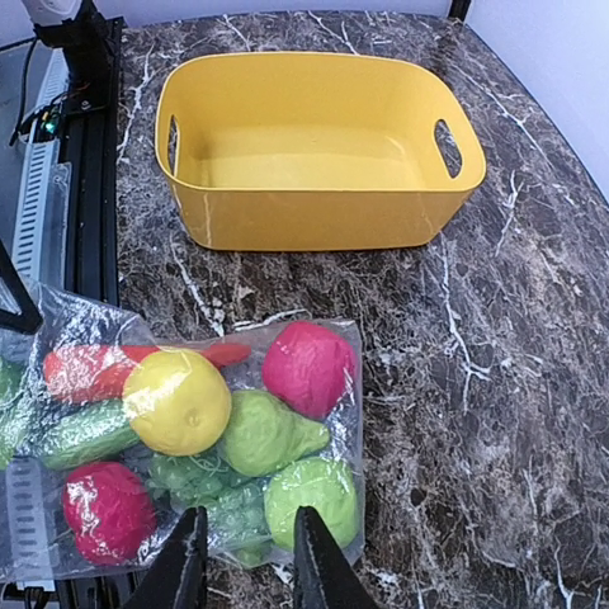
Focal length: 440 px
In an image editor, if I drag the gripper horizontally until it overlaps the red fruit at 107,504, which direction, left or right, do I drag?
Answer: left
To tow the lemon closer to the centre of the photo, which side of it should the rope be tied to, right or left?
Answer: right
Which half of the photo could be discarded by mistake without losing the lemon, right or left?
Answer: right
